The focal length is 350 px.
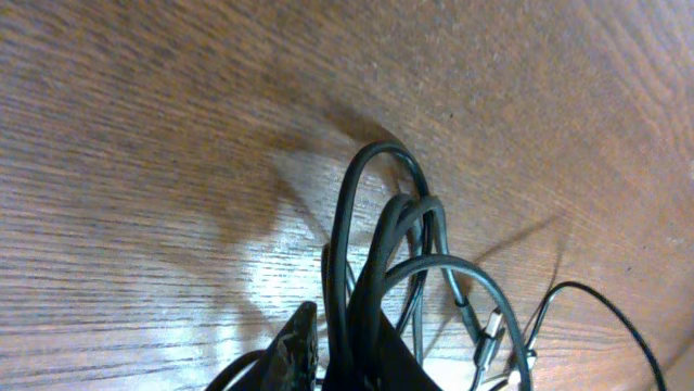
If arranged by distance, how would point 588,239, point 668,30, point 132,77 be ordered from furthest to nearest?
point 588,239 → point 668,30 → point 132,77

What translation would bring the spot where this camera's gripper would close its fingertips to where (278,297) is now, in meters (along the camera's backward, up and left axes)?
(-0.020, 0.001, 0.022)

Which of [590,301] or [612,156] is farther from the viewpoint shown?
[590,301]

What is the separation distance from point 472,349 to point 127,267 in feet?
0.623

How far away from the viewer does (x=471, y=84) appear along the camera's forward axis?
0.112 meters

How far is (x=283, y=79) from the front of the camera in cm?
8.4

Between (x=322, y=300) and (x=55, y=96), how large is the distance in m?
0.094

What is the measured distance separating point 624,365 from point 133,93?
608 millimetres

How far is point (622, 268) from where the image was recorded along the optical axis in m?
0.271

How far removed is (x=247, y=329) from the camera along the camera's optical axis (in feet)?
0.379

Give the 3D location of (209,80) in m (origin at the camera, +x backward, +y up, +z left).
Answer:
(-0.077, 0.025, 0.030)

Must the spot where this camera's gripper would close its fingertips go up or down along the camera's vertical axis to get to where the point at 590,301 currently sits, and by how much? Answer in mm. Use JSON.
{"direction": "down", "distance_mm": 48}

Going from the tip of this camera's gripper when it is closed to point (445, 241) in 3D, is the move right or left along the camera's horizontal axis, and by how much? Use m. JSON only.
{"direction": "right", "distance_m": 0.038}

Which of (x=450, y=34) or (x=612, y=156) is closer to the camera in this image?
(x=450, y=34)

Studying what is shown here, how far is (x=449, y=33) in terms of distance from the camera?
0.328 feet

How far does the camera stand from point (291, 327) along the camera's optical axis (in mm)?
77

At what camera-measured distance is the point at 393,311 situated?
0.475ft

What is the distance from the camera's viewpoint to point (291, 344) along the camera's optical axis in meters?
0.069

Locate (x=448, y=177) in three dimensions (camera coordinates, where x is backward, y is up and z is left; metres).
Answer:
(-0.127, 0.007, -0.036)

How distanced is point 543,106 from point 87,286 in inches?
6.21

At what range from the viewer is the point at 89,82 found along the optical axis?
0.067 m

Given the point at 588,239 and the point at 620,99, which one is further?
the point at 588,239

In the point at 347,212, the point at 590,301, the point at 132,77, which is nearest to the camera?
the point at 132,77

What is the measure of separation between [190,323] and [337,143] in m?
0.068

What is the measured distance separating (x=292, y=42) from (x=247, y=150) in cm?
2.8

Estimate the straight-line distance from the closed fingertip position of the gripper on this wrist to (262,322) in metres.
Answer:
0.036

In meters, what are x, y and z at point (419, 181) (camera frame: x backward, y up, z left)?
(-0.116, 0.005, -0.023)
